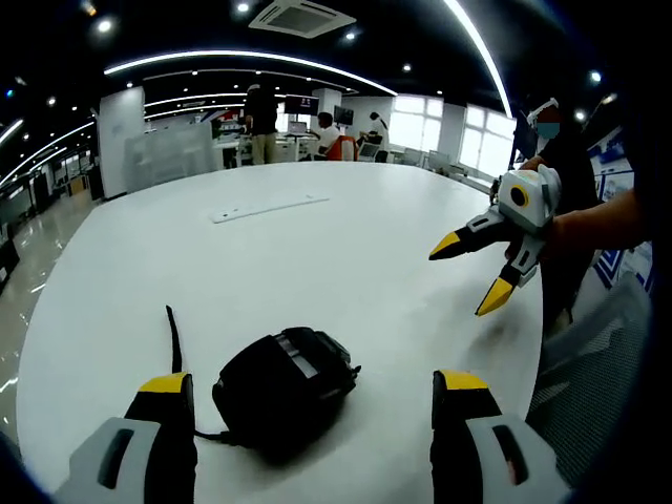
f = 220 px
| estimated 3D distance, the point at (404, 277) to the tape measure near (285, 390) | 0.26 m |
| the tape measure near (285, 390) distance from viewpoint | 0.09 m |
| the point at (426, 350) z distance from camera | 0.21 m |
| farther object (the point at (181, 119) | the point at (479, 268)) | the point at (181, 119) |
